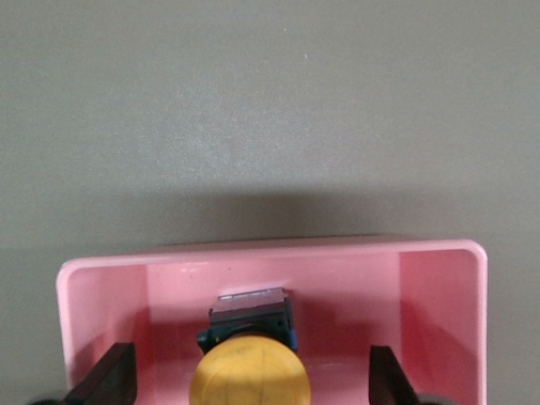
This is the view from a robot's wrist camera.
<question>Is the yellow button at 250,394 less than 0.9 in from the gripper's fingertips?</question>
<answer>No</answer>
